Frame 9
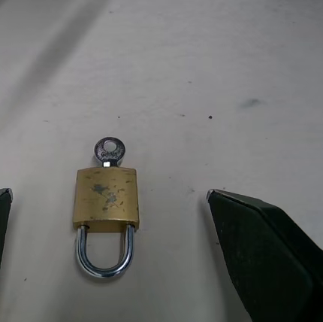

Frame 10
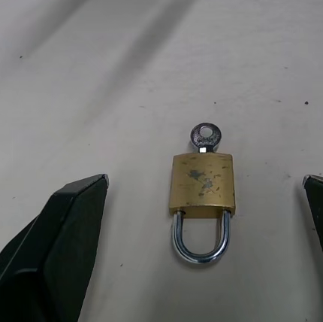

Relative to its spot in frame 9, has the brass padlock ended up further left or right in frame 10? Right
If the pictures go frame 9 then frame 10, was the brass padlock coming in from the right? No
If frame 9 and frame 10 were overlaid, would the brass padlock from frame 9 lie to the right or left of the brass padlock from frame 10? Left
